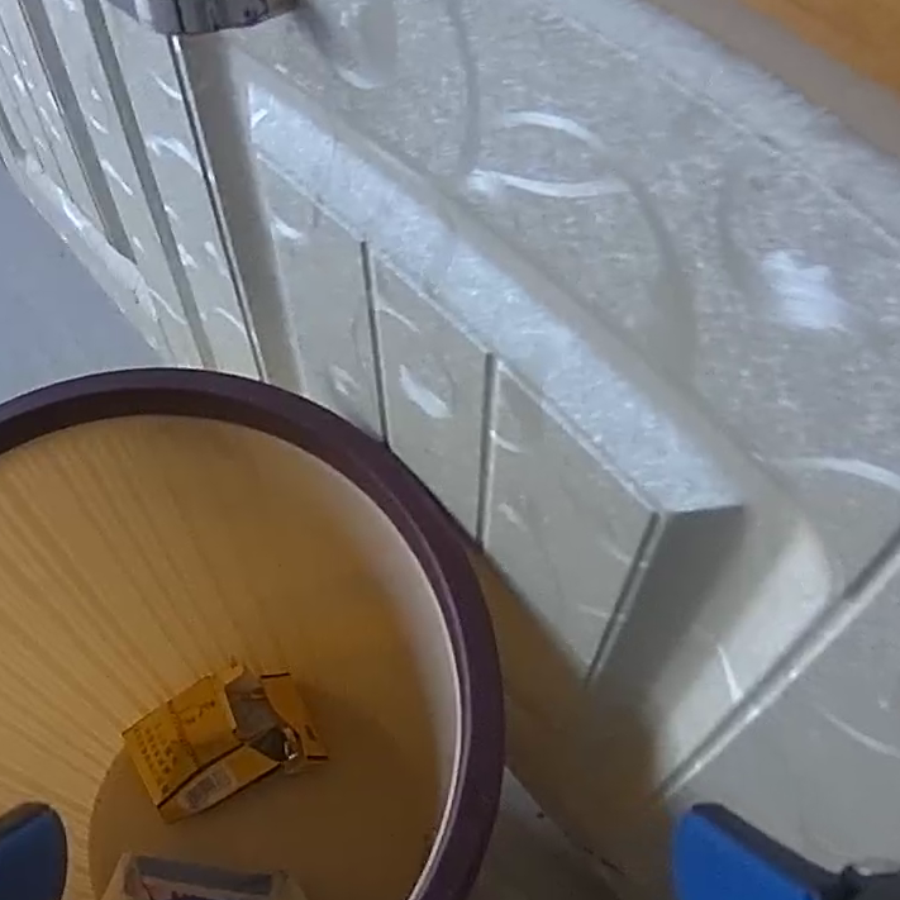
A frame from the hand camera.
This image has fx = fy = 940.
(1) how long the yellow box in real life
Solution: 9.7 cm.
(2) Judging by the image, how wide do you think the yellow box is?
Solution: 6.2 cm.
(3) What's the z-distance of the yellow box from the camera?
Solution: 49.7 cm.
